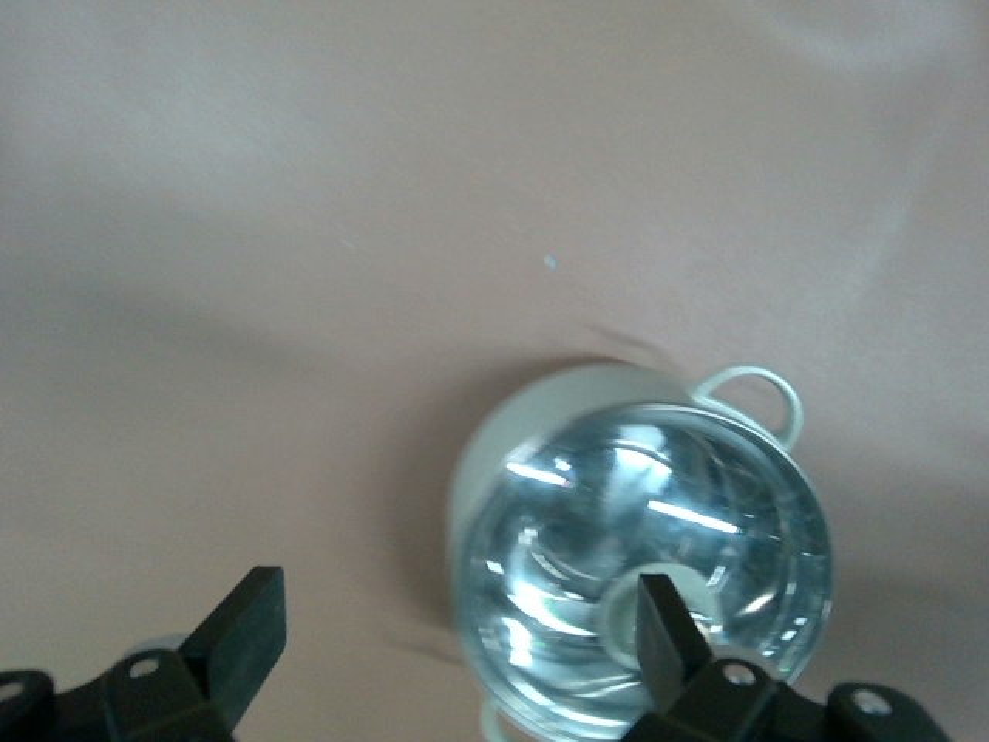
Looking down the gripper's axis, how far ahead of the tips is the pot loop handle at pixel <791, 398> (mm)? Answer in a sentence.
For the fingertips to be even with the pot loop handle at pixel <791, 398>, the arm must advance 327mm.
Aligning with the pot loop handle at pixel <791, 398>. Lateral correction? Vertical correction (mm)? Answer in a sentence.
Lining the jaws up with the pot loop handle at pixel <791, 398> requires a translation of 249mm to the right and 17mm up.
